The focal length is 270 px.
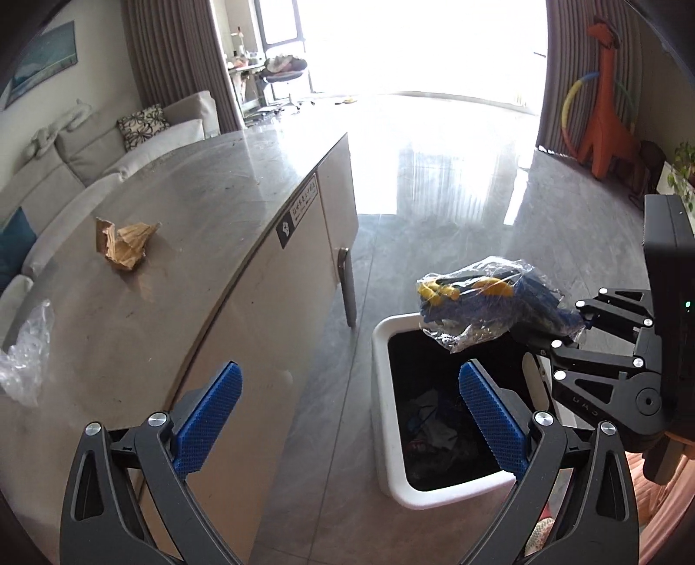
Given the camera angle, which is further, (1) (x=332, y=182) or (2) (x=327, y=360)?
(2) (x=327, y=360)

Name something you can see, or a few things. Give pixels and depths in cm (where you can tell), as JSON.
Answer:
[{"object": "bin", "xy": [385, 391], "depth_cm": 23.4}, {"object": "orange giraffe toy", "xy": [608, 109]}, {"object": "dark leg", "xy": [348, 283], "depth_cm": 50.2}, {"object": "grey counter", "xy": [196, 209], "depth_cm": 26.2}, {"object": "clear plastic wrap", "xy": [26, 361]}, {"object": "crumpled brown paper", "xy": [124, 246], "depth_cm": 22.3}]

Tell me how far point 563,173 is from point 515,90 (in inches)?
85.54

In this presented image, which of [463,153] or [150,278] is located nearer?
[150,278]

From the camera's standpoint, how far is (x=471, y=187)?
1.011m

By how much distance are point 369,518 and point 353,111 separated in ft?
9.285

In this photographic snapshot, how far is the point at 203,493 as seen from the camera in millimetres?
137

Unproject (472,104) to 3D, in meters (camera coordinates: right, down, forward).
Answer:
(1.475, -2.207, 2.357)

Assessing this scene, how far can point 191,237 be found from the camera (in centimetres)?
22.3

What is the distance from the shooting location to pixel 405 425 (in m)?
0.401

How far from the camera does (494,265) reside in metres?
0.174

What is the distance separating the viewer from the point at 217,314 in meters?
0.167

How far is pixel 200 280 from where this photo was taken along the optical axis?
18.0cm

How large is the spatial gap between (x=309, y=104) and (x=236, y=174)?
322.0 cm

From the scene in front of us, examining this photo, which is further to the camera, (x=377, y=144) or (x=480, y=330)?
(x=377, y=144)

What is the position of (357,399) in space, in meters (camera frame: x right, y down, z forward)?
(0.017, 0.219, 0.505)

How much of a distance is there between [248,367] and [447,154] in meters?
1.492

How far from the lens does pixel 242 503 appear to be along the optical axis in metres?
0.186
